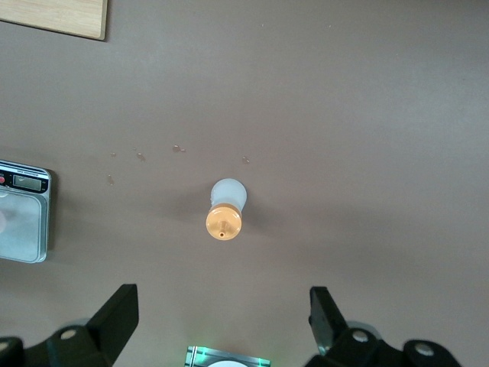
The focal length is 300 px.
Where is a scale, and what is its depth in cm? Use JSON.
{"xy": [24, 183], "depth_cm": 57.6}
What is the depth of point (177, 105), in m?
0.557
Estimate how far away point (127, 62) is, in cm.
54.1
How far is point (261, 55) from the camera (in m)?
0.534
